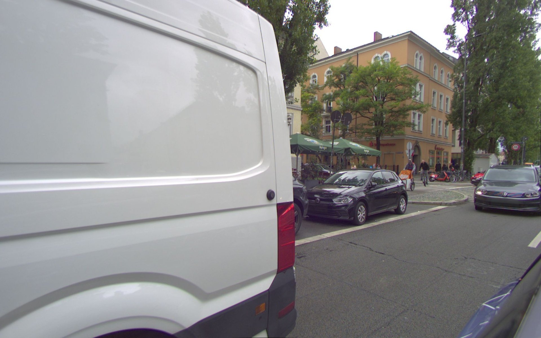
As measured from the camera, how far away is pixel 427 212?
29.7 ft

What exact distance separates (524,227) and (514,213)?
8.27 ft

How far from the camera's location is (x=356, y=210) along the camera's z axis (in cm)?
712

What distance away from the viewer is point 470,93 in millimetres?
28961

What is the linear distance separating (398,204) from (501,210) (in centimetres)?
401

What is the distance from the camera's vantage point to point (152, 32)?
1.12 metres

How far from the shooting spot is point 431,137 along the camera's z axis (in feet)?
125

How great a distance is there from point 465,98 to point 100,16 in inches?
1432

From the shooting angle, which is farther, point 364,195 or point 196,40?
point 364,195

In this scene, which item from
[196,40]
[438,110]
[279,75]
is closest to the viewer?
[196,40]

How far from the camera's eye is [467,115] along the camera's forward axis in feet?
99.0

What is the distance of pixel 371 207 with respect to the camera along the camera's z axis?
7563 mm

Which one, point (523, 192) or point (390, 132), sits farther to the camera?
point (390, 132)

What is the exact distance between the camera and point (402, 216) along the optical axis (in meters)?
8.36

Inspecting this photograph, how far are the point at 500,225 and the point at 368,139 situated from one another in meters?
31.9

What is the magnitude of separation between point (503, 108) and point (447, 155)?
57.3 feet

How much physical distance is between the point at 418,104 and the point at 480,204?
22.6 m

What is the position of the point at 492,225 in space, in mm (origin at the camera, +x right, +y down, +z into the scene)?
(5808, 1476, 7195)

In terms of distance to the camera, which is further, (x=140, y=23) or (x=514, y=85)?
(x=514, y=85)

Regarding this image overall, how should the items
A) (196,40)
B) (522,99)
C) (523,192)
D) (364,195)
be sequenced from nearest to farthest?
(196,40)
(364,195)
(523,192)
(522,99)

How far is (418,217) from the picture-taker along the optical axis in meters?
8.17

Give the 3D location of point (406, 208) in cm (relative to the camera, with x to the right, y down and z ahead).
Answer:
(455, 134, 909)

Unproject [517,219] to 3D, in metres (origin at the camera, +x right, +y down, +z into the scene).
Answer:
(7.17, 1.49, 8.01)
